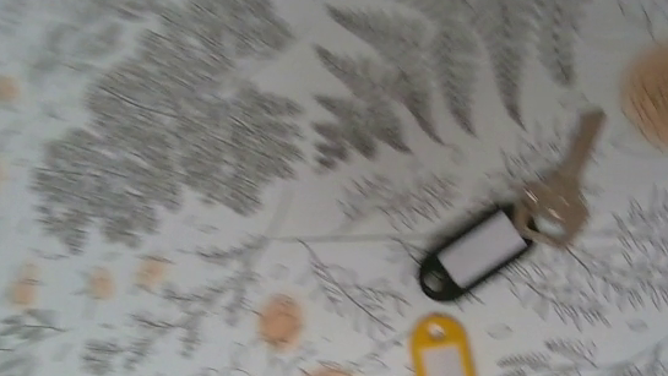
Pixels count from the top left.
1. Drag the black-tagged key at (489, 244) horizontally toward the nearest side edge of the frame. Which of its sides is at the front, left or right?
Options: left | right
right
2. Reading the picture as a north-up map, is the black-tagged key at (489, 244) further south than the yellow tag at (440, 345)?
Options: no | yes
no
